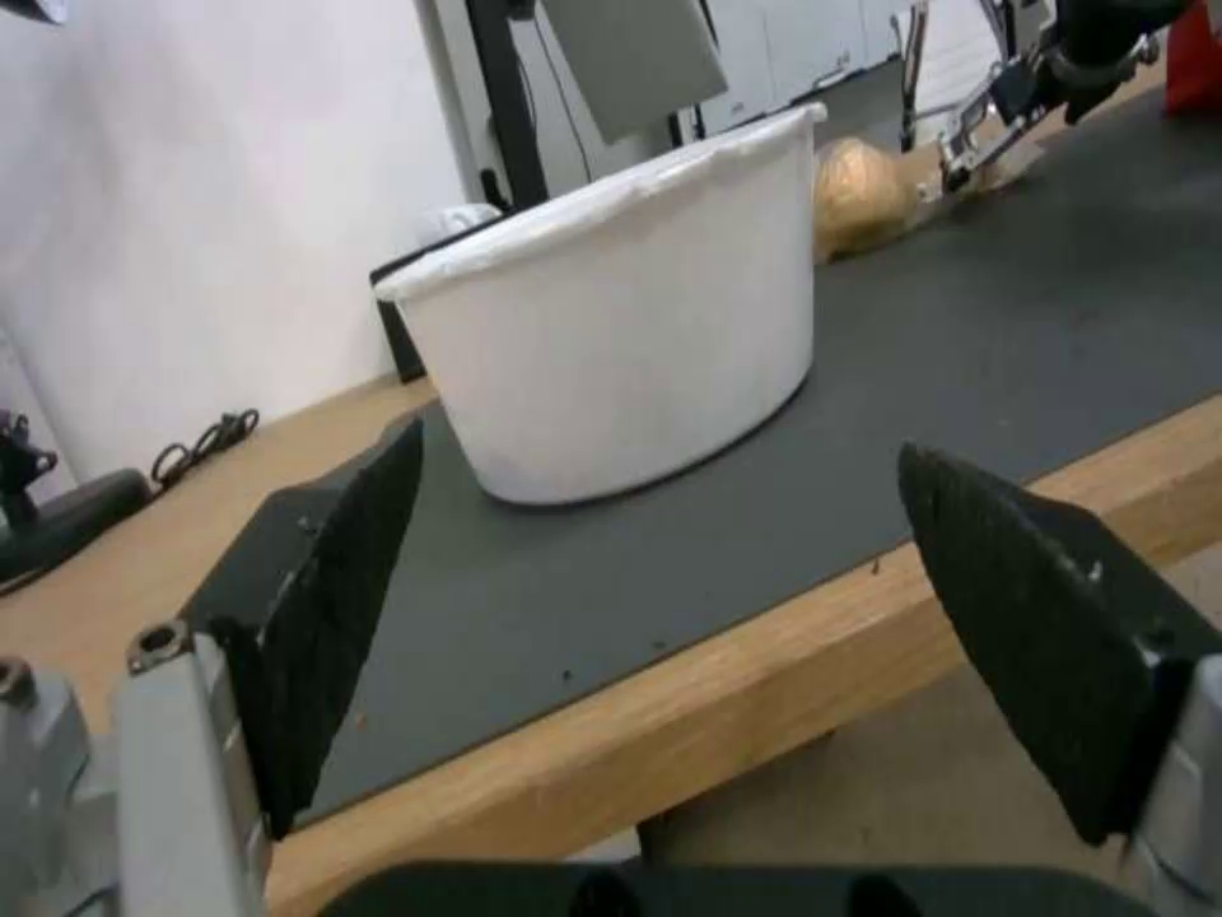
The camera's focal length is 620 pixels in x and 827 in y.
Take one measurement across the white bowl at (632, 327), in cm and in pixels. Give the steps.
Actual span ~ 17.2 cm
Opposite edges: (444, 406), (811, 253)
Span in the image = sqrt((811 - 444)**2 + (406 - 253)**2) = 398 px
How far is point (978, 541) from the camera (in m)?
0.100
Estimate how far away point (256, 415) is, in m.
0.752
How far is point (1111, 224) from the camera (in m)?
0.338
